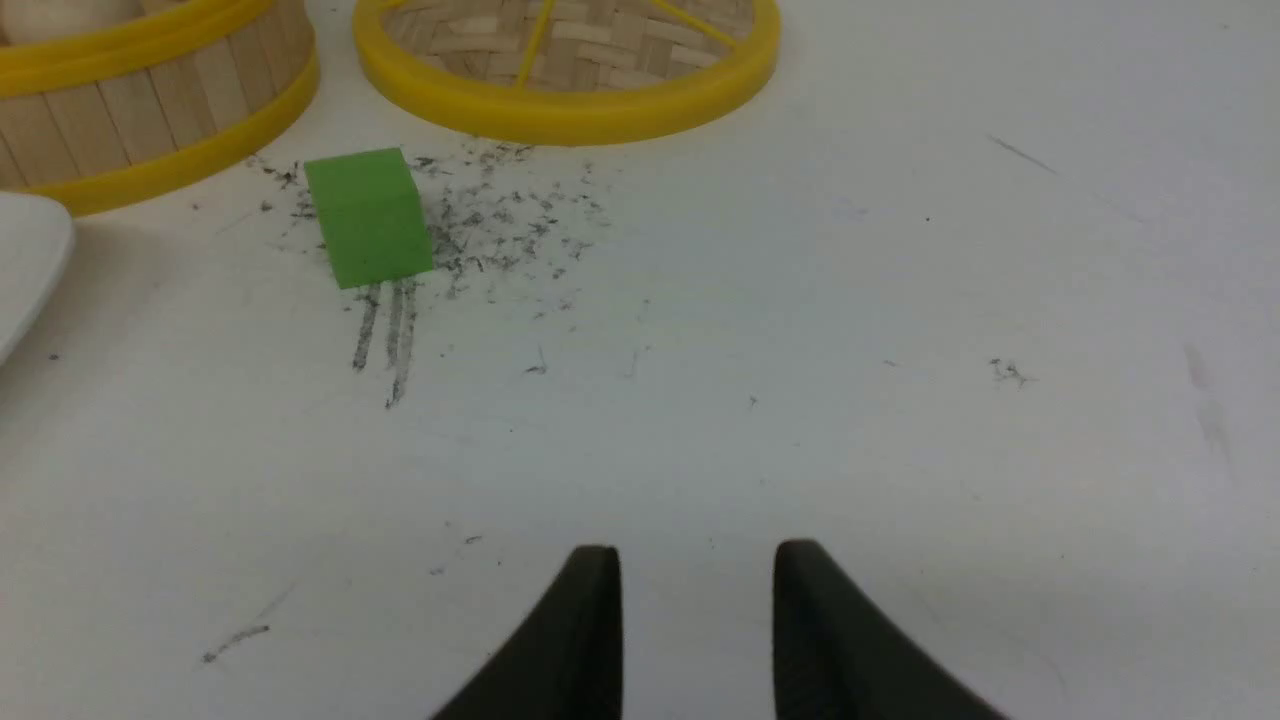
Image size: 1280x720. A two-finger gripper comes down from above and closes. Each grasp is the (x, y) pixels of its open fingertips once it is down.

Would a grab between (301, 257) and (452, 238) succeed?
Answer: Yes

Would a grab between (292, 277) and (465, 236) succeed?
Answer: Yes

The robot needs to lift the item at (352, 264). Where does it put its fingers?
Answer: [[293, 252], [451, 225]]

